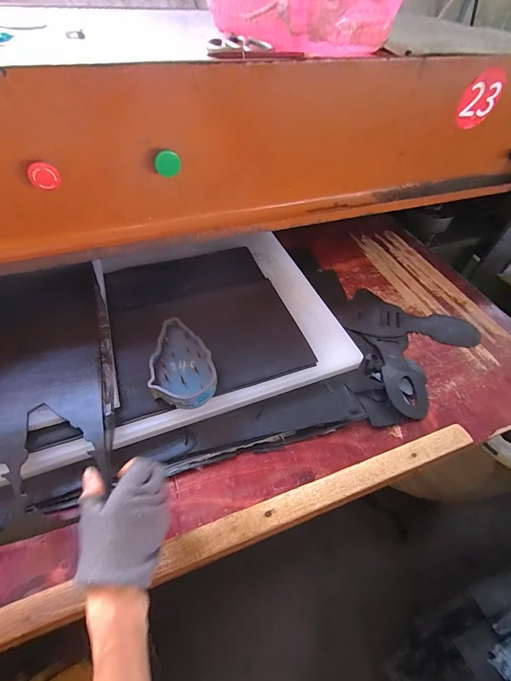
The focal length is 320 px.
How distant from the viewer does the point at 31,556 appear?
40.2 cm

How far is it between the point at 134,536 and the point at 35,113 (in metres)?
0.516

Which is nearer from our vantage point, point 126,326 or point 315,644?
point 126,326

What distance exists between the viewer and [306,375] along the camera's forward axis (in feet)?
1.746

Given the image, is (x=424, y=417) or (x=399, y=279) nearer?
(x=424, y=417)

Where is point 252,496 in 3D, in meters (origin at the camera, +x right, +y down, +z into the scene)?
(-0.004, 0.215, 0.446)

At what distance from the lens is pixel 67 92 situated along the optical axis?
40.6 centimetres

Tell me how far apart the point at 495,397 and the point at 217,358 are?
479 mm

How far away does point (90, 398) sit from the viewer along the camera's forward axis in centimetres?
45.6

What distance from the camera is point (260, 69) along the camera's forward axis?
473 millimetres

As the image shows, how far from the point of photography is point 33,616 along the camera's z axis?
0.345m

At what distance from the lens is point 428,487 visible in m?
1.022

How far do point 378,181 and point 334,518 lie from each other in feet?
3.942

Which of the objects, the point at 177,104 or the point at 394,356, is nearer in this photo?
the point at 177,104

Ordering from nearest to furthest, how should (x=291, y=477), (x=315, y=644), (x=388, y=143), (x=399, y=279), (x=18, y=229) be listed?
(x=291, y=477) → (x=18, y=229) → (x=388, y=143) → (x=399, y=279) → (x=315, y=644)

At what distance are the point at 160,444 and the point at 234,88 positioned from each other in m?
0.534

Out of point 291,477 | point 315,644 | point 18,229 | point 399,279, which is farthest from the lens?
point 315,644

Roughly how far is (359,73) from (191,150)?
0.289m

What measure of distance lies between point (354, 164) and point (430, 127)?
16.9 centimetres

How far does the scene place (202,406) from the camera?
48.1 centimetres

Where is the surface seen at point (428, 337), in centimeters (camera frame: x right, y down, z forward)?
(33.8, -0.4, 63.7)

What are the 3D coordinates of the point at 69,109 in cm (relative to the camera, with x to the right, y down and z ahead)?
(-24.1, -30.0, 42.1)

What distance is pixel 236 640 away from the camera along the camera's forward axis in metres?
1.135
